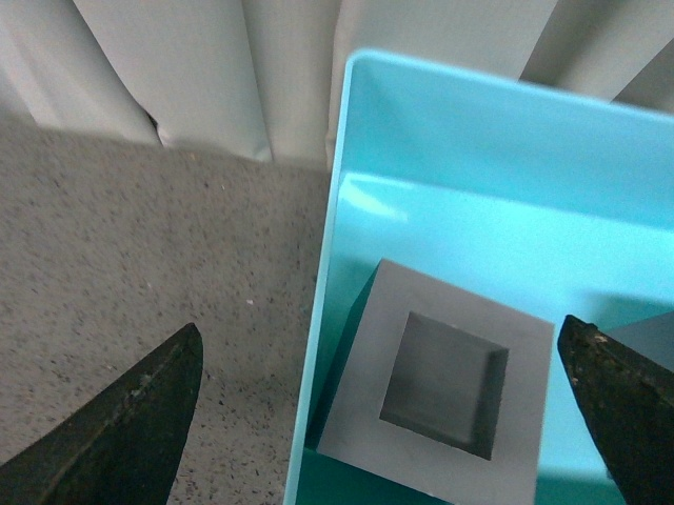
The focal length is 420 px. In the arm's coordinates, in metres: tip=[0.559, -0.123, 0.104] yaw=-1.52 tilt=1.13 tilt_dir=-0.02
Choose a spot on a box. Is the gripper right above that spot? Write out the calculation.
Box: at (522, 194)
Going straight down, the gripper lands at: (324, 417)
Error right in the picture ≈ 0.158 m
Error up in the picture ≈ 0.185 m
Picture right, in the arm's axes = (cos(yaw), sin(yaw)) = (cos(-1.52), sin(-1.52)) = (0.051, -0.999)
Picture up, in the arm's axes = (-sin(yaw), cos(yaw)) = (0.999, 0.051)
Move = error right × picture right + error up × picture up = 0.158 × (0.051, -0.999) + 0.185 × (0.999, 0.051) = (0.193, -0.148) m
New position = tip + move = (0.559, -0.123) + (0.193, -0.148) = (0.752, -0.271) m
Length of the move = √(0.193² + (-0.148)²) = 0.243 m
Lined up (within 0.02 m)? 0.243 ≥ 0.02, so no
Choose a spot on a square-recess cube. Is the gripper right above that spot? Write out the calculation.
Square-recess cube: at (434, 402)
Going straight down, the gripper lands at: (324, 417)
Error right in the picture ≈ 0.051 m
Error up in the picture ≈ 0.010 m
Picture right, in the arm's axes = (cos(yaw), sin(yaw)) = (cos(-1.52), sin(-1.52)) = (0.051, -0.999)
Picture up, in the arm's axes = (-sin(yaw), cos(yaw)) = (0.999, 0.051)
Move = error right × picture right + error up × picture up = 0.051 × (0.051, -0.999) + 0.010 × (0.999, 0.051) = (0.013, -0.050) m
New position = tip + move = (0.559, -0.123) + (0.013, -0.050) = (0.572, -0.173) m
Length of the move = √(0.013² + (-0.050)²) = 0.052 m
Lined up (within 0.02 m)? 0.052 ≥ 0.02, so no
